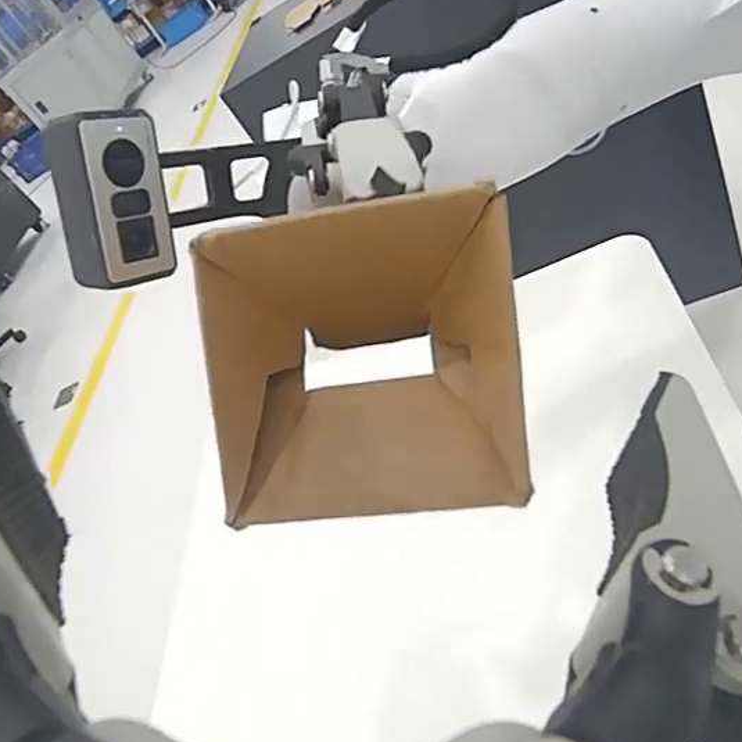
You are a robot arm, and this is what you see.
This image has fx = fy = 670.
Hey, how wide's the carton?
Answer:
It measures about 7.8 cm.
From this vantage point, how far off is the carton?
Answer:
Approximately 18.2 cm.
